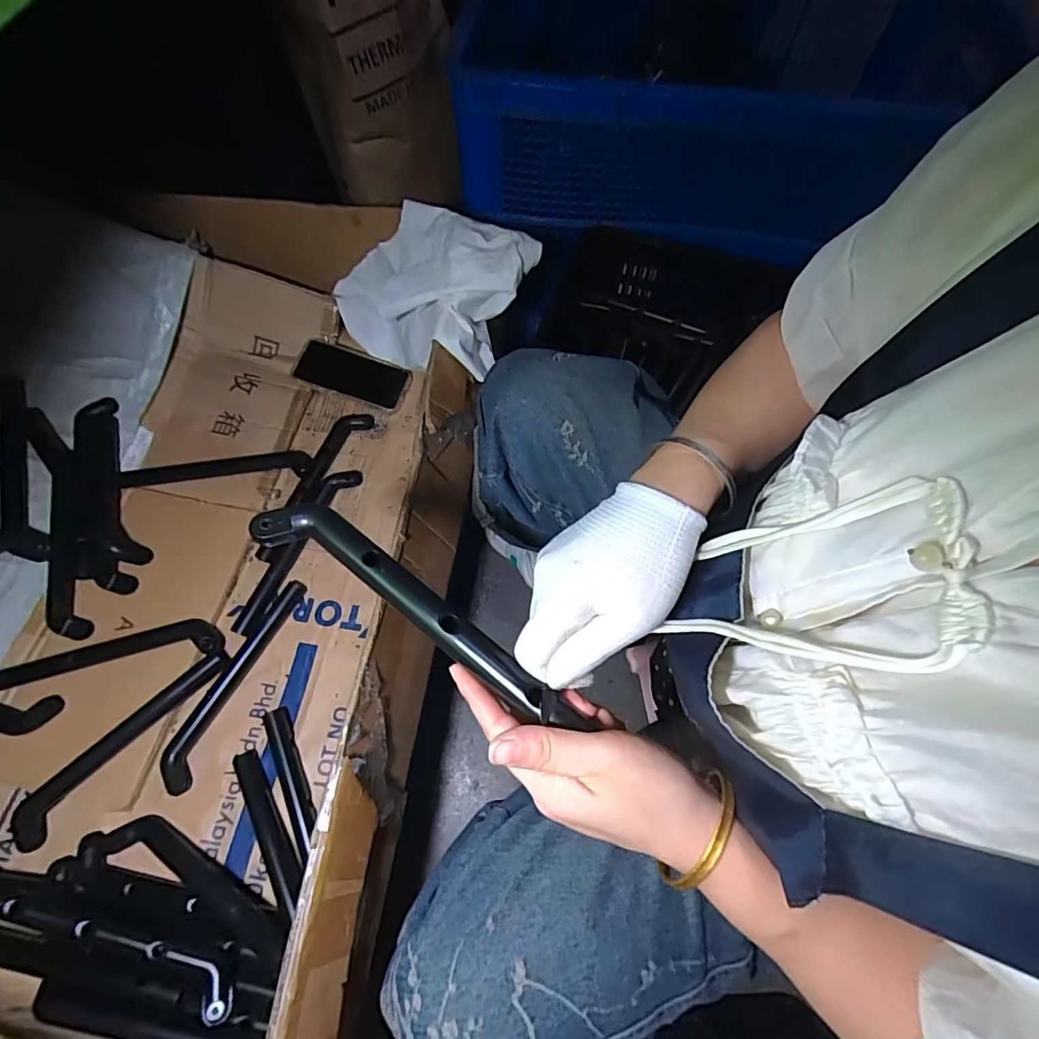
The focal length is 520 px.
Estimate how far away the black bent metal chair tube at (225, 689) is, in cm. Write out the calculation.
Edge pixels: (290, 581), (166, 790)
Real size: about 28.0 cm
Apparent size = sqrt((290 - 166)^2 + (790 - 581)^2) = 243 px
Distance = focal length * real size / apparent size = 520 * 28.0 / 243 = 59.9 cm
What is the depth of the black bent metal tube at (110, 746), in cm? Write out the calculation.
Edge pixels: (17, 851), (221, 651)
Real size: about 30.9 cm
Apparent size = sqrt((221 - 17)^2 + (851 - 651)^2) = 286 px
Distance = focal length * real size / apparent size = 520 * 30.9 / 286 = 56.2 cm
